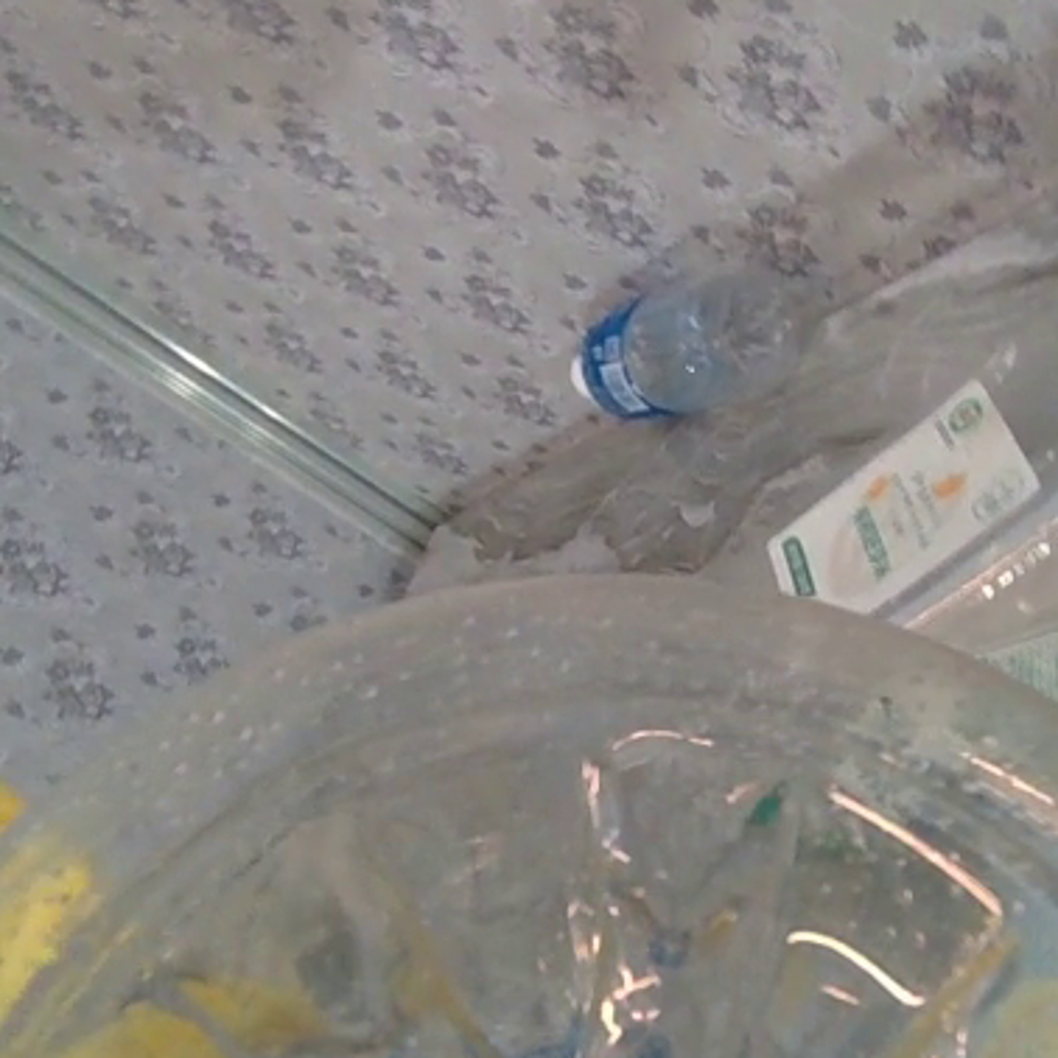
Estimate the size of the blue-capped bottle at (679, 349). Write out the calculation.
True size ≈ 13.4 cm
Edge pixels: (575, 374), (815, 318)
Size in pixels = sqrt((815 - 575)^2 + (374 - 318)^2) = 246 px
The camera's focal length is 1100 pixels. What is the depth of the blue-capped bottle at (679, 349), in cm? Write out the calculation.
Distance from the camera = focal length * true size / size in pixels = 1100 * 13.4 / 246 = 59.9 cm
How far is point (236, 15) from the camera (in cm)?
53.5
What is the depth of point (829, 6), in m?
0.442
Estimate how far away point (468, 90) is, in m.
0.531
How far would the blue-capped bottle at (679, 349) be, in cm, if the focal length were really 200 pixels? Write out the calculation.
Distance from the camera = focal length * true size / size in pixels = 200 * 13.4 / 246 = 10.9 cm
